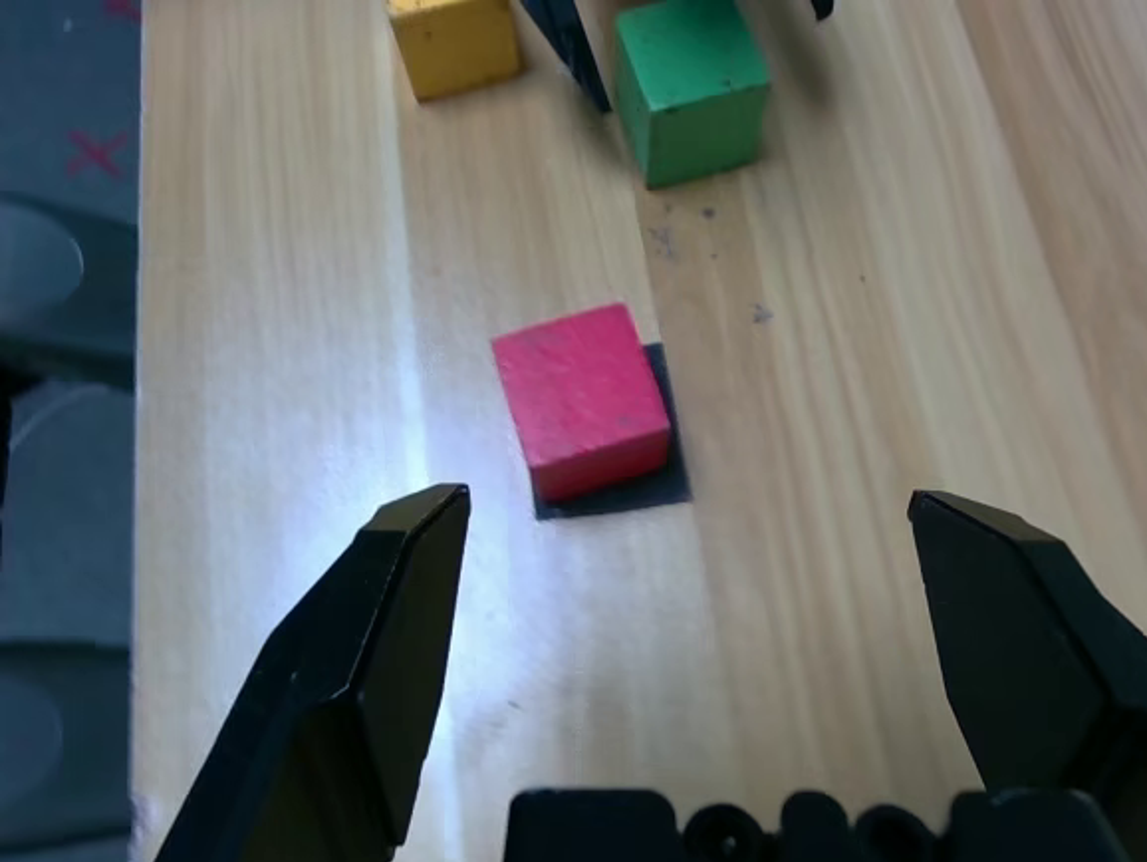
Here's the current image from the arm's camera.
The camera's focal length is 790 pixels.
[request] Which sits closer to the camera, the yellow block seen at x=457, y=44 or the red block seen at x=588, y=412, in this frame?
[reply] the red block
